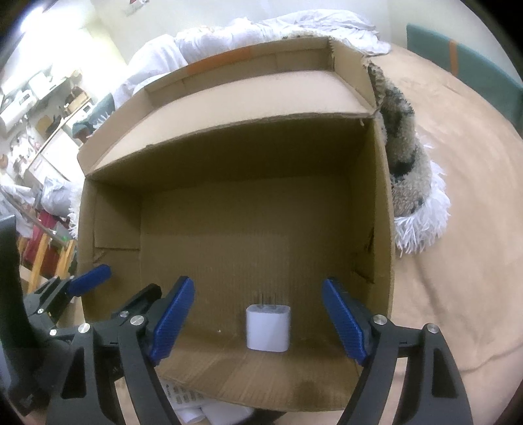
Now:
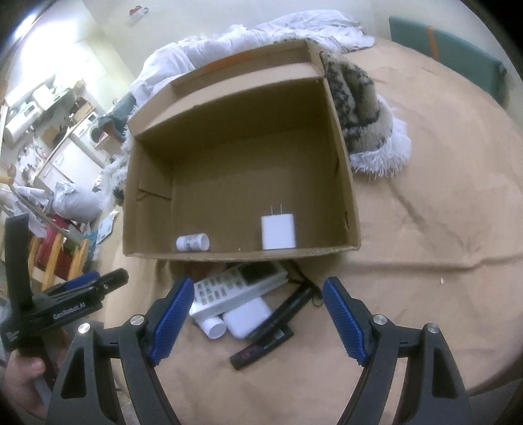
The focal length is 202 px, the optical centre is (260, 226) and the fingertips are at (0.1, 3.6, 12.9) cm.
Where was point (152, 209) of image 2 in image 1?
[114, 267]
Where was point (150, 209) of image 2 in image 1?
[111, 268]
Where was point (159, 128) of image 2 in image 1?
[114, 168]
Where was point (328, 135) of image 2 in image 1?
[357, 193]
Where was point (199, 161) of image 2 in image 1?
[172, 204]
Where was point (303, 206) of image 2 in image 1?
[305, 289]
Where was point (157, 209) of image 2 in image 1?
[121, 265]
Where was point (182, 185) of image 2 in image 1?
[152, 235]
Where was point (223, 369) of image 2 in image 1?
out of view
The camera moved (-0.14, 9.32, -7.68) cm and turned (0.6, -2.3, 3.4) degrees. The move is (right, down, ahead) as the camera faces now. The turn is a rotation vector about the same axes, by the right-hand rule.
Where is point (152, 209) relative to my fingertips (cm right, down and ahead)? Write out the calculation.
Same point in image 1: (114, 267)
Lens distortion: too large to triangulate
Depth by eye ≈ 28.9 cm
Right of the camera ≈ -17.2 cm
Down from the camera ≈ -2.8 cm
Offset = (right, down, depth) - fingertips = (-17.2, -2.8, 28.9) - (0.1, 3.6, 12.9) = (-17.3, -6.4, 16.0) cm
Between the fingers? no
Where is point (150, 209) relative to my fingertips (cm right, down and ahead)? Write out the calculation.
Same point in image 1: (111, 268)
Lens distortion: too large to triangulate
Depth by eye ≈ 28.5 cm
Right of the camera ≈ -17.3 cm
Down from the camera ≈ -2.8 cm
Offset = (right, down, depth) - fingertips = (-17.3, -2.8, 28.5) - (0.1, 3.6, 12.9) = (-17.4, -6.4, 15.6) cm
Between the fingers? no
